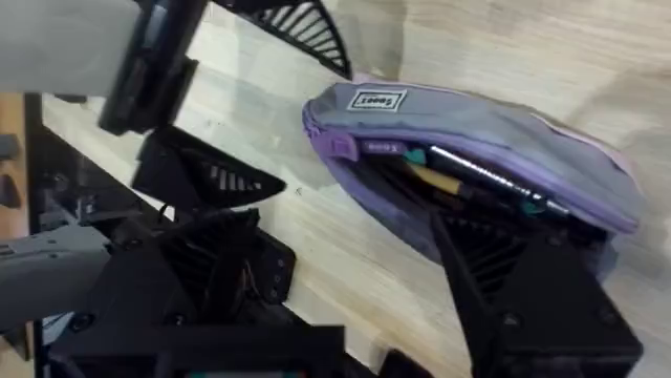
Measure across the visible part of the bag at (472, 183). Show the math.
Real size ≈ 17.6 cm
Opposite edges: (311, 143), (637, 224)
Size in pixels = √((637 - 311)² + (224 - 143)²) = 336 px
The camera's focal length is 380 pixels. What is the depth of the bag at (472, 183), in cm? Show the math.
Depth = focal length × real size / size in pixels = 380 × 17.6 / 336 = 19.9 cm
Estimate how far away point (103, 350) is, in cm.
9.9
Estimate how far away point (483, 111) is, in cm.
22.3
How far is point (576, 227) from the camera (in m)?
0.23
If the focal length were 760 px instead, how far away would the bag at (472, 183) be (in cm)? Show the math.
Depth = focal length × real size / size in pixels = 760 × 17.6 / 336 = 39.8 cm
